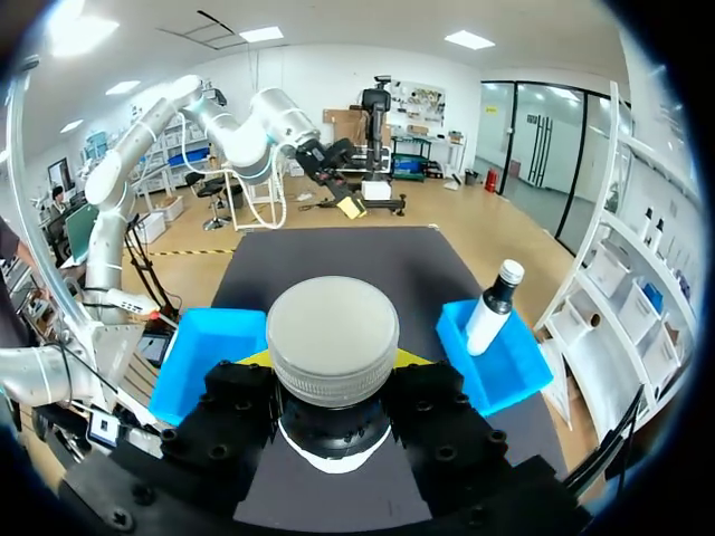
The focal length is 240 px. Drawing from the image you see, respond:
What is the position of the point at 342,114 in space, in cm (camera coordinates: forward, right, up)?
(345.4, -3.8, 249.8)

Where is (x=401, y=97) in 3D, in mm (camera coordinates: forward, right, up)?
(3491, 1045, 3016)

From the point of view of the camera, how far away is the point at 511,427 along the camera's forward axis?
0.835 feet

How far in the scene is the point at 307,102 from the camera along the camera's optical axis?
343.1 cm

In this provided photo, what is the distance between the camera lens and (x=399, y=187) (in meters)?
3.456

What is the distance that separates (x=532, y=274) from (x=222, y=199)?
11.661ft

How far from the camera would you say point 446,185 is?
3580mm

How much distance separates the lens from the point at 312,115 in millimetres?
3582

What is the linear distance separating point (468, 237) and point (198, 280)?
2.635 metres

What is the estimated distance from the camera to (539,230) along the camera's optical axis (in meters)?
2.533

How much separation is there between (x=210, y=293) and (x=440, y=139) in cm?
448.9

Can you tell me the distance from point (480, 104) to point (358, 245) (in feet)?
16.723

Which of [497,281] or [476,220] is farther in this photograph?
[476,220]

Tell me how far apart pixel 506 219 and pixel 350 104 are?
3195 millimetres

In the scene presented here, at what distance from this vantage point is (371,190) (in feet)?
8.365

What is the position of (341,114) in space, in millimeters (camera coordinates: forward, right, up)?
(3455, -57, 2499)

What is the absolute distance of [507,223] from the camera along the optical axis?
261.6cm

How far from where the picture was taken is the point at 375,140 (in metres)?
2.290

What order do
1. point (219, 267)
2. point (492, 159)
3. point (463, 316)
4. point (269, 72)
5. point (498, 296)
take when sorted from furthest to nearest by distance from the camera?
point (492, 159) → point (269, 72) → point (219, 267) → point (463, 316) → point (498, 296)

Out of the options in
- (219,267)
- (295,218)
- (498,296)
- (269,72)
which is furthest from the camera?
(269,72)

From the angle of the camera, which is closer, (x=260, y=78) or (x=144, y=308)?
(x=144, y=308)

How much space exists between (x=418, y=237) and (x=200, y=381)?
726 millimetres

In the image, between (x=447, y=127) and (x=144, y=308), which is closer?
(x=144, y=308)
